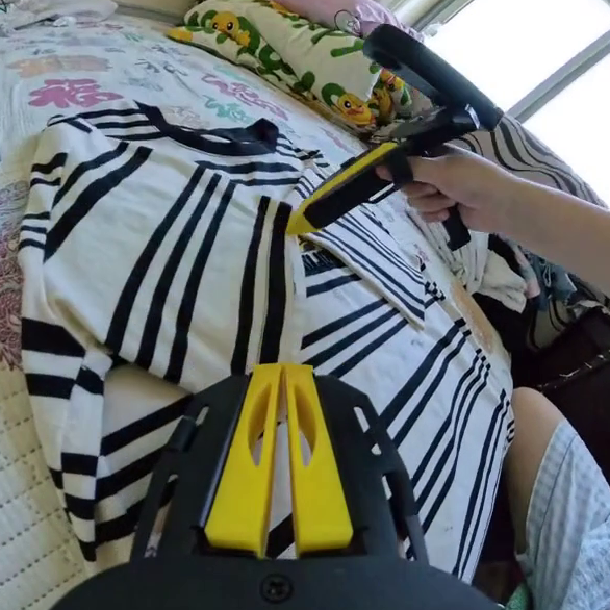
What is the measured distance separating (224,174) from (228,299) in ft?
0.654

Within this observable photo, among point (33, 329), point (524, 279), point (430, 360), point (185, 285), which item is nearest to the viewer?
point (33, 329)

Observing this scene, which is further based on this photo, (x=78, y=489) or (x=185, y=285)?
(x=185, y=285)

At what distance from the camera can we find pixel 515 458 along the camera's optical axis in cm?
49.9

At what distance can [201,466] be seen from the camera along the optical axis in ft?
0.224

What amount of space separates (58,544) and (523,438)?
2.565ft

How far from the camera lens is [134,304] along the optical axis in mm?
166

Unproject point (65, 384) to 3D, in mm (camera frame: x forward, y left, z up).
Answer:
(114, 123, -36)

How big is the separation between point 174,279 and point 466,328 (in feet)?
1.735

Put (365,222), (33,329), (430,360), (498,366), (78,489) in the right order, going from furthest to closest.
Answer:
(498,366)
(365,222)
(430,360)
(33,329)
(78,489)

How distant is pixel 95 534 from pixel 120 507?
0.062ft

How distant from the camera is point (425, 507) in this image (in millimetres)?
224

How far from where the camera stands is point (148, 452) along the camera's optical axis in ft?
0.416

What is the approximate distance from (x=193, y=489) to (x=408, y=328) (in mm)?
371

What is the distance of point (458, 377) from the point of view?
40.8 centimetres

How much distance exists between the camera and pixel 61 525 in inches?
3.23

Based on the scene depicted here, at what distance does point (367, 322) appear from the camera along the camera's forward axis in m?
0.329

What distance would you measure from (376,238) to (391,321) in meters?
0.159

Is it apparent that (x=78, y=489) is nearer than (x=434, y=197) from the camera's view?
Yes

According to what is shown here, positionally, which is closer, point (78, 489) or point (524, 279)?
point (78, 489)

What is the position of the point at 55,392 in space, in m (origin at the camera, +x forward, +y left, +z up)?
(0.107, 0.125, -0.038)

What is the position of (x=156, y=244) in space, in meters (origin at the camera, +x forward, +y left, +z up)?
(0.201, 0.110, 0.049)

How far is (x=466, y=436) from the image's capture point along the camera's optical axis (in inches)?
13.33
